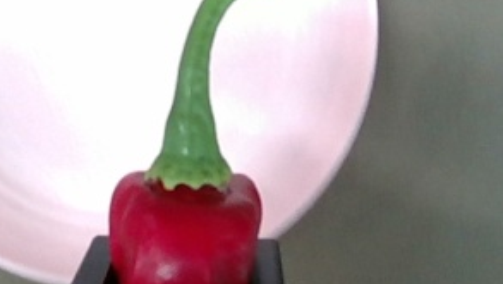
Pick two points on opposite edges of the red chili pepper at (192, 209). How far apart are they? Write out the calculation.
True span ≈ 3.3 cm
Endpoints: (112, 202), (259, 215)
Apparent span = √((259 − 112)² + (215 − 202)²) = 148 px
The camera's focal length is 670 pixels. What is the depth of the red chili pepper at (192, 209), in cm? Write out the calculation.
Distance = focal length × true span / apparent span = 670 × 3.3 / 148 = 14.9 cm
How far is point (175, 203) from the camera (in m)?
0.144
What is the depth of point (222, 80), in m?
0.262
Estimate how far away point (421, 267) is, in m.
0.275
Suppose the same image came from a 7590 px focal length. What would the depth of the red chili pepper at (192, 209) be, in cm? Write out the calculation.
Distance = focal length × true span / apparent span = 7590 × 3.3 / 148 = 169.2 cm
